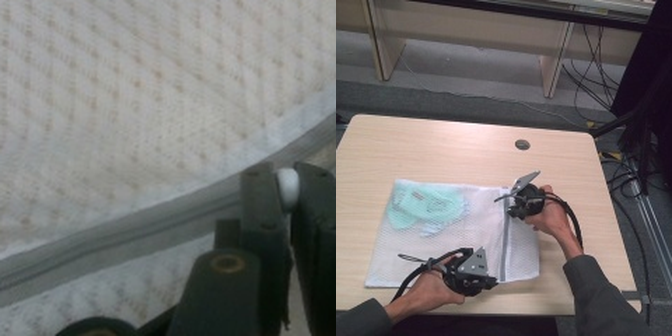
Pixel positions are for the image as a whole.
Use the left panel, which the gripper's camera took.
[request] Pixel (44,145) and pixel (298,321): which is further from the camera?
[reply] pixel (44,145)
[request] the depth at pixel (179,226)? Measure in centimeters. A rough figure will do. Number only.
[reply] 12
[request] Say the depth of pixel (187,164). Measure in centimeters. A rough figure will do. Number only.
[reply] 13
[request] Estimate how far from the lens pixel (177,232) is. Measure in centimeters. A rough figure will do. Number only.
[reply] 12
[request] Pixel (12,133) is how far from the camera? Measure in centimeters. A rough figure will do. Number only.
[reply] 14
[request] What's the spatial distance between pixel (187,164) and pixel (179,226)? Measure in centimeters. A rough figure will do. Number only.
[reply] 2
[request] Does the gap between the lens and pixel (139,279) exceed 20 cm? (Y/N)
[reply] N
